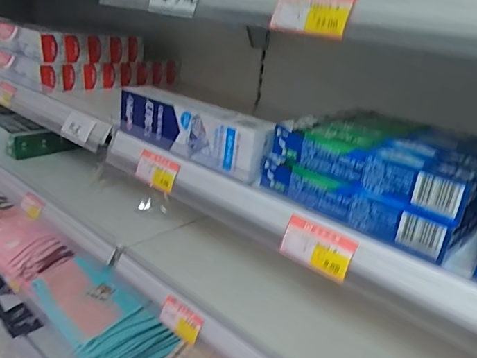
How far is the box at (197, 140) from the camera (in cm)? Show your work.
Endpoints: (120, 102), (267, 151)
Actual size ≈ 18.3 cm
Apparent size = sqrt((267 - 120)^2 + (151 - 102)^2) = 155 px
Focal length ≈ 440 px
Distance from the camera = focal length * actual size / apparent size = 440 * 18.3 / 155 = 51.9 cm
